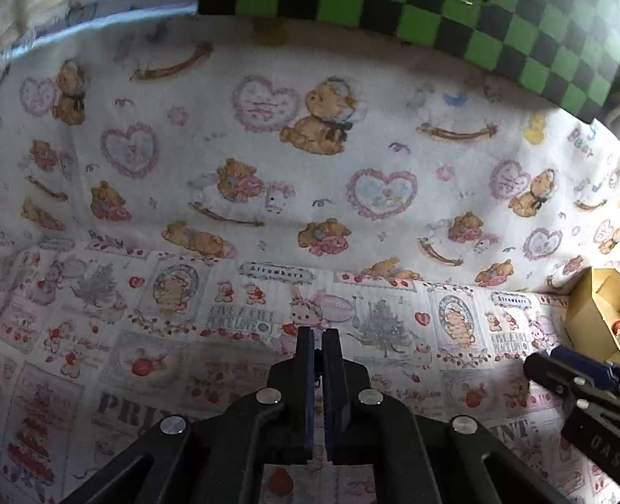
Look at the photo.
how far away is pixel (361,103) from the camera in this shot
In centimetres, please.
11.8 cm
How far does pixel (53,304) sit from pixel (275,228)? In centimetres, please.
15.1 cm
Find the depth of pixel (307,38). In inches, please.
3.8 in
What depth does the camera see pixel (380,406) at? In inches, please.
2.8 in
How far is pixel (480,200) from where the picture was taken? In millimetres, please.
151 mm
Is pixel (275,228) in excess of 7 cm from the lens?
Yes
